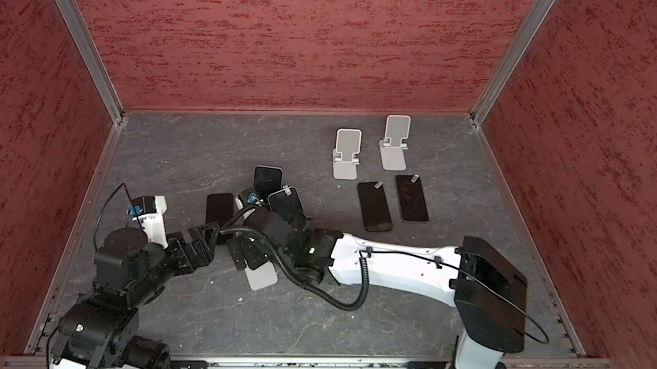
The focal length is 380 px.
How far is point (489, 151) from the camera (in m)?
1.209
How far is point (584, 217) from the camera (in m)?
0.839
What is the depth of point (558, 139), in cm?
91.7
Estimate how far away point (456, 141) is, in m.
1.175
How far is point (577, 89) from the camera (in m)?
0.865
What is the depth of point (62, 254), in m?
0.978
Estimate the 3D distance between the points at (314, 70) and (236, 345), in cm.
75.0
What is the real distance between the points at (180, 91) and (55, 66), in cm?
35.4
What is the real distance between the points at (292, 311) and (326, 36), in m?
0.705
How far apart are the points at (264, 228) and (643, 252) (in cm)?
71.4
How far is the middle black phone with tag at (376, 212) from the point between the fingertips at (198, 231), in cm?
49.6
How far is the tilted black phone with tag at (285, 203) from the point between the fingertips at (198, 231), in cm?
22.3
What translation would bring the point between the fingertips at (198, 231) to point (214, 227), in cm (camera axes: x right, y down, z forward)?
3.7, -1.5, -3.4
